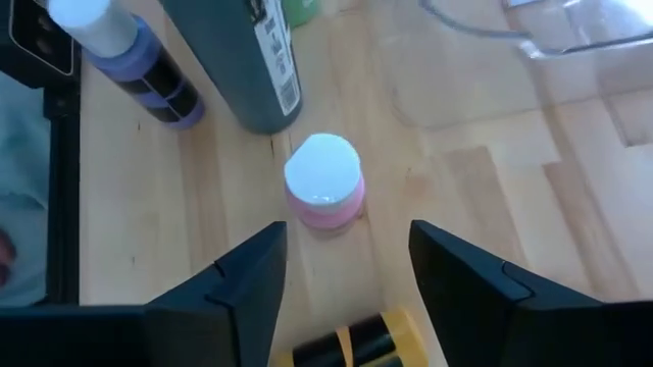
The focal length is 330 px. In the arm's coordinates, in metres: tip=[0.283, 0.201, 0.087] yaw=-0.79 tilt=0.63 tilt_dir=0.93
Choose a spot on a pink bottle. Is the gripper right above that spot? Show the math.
Pink bottle: pixel (323, 177)
Where the gripper would land: (359, 252)
Gap right in the picture ≈ -0.011 m
Gap up in the picture ≈ 0.020 m
Picture right, in the arm's axes = (cos(yaw), sin(yaw)) = (cos(-0.79), sin(-0.79)) = (0.704, -0.710)
Picture up, in the arm's axes = (-sin(yaw), cos(yaw)) = (0.710, 0.704)
Move = gap right × picture right + gap up × picture up = -0.011 × (0.704, -0.710) + 0.020 × (0.710, 0.704) = (0.006, 0.022) m
New position = tip + move = (0.283, 0.201) + (0.006, 0.022) = (0.289, 0.223) m
Distance to move = √(0.006² + 0.022²) = 0.023 m
Lined up (within 0.02 m)? 0.023 ≥ 0.02, so no
